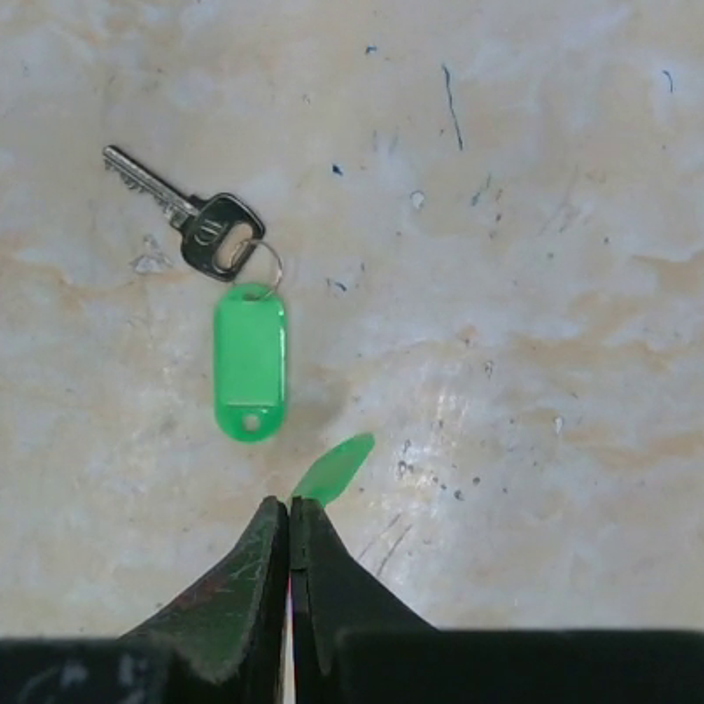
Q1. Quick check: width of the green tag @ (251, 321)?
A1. 2.1cm

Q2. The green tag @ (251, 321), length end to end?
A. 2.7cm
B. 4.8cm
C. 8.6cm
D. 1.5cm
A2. B.

